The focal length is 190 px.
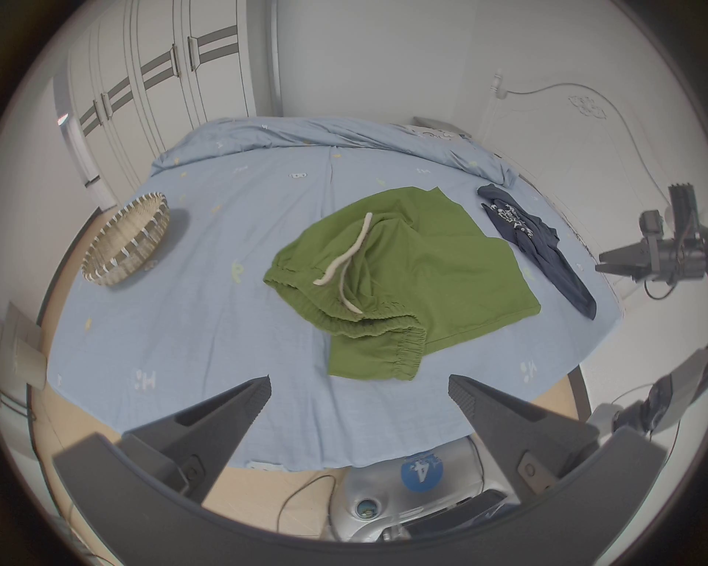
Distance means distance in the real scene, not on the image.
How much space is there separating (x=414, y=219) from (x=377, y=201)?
3.22 inches

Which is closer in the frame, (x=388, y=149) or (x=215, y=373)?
(x=215, y=373)

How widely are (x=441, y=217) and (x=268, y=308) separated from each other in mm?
409

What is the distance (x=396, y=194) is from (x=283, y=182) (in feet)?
1.039

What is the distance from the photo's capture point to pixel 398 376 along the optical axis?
20.6cm

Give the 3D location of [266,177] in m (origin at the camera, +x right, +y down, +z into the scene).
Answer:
(-0.257, -0.311, 0.482)

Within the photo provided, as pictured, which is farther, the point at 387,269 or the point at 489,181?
the point at 489,181

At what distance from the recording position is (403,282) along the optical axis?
0.299m

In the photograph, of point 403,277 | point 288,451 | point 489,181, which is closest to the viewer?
point 288,451

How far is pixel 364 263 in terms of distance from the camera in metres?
0.267

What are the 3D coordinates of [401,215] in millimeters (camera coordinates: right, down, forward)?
(87, -126, 336)

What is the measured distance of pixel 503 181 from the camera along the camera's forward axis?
59.9 cm

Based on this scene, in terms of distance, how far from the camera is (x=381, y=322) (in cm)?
21.1

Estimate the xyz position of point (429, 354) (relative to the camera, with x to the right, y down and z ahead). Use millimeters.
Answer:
(103, 96, 242)

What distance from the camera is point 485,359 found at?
0.238 meters

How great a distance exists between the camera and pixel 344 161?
1.852ft

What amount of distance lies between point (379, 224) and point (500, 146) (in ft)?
4.518

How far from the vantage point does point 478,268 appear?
0.317m

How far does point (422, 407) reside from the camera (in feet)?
0.664

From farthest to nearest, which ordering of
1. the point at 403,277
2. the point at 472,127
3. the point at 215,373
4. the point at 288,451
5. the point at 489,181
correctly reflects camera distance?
1. the point at 472,127
2. the point at 489,181
3. the point at 403,277
4. the point at 215,373
5. the point at 288,451

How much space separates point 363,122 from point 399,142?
175mm

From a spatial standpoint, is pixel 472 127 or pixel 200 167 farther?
pixel 472 127

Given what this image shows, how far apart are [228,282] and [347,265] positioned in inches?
8.00
